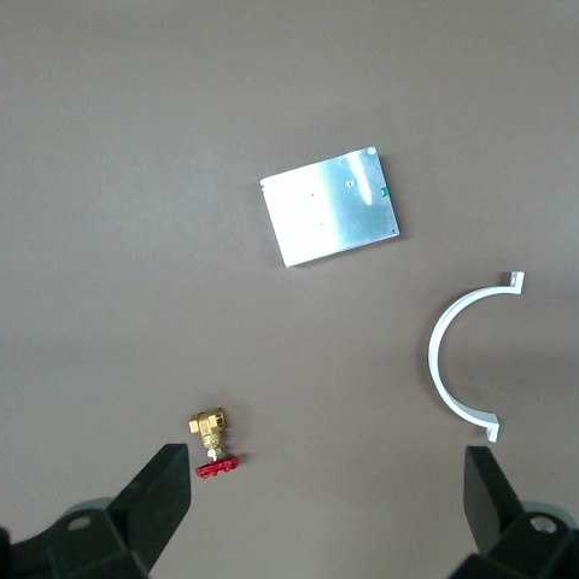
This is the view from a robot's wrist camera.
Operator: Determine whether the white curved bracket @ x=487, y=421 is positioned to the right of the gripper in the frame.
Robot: yep
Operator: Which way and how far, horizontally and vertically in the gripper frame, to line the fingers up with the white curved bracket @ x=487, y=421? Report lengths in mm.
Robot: right 163 mm, then down 118 mm
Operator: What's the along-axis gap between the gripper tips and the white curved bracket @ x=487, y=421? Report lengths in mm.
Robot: approximately 369 mm
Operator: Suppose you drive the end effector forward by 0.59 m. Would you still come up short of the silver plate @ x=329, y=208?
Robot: nope
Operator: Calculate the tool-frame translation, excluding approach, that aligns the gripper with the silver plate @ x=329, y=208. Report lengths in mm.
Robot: left 19 mm, then up 125 mm
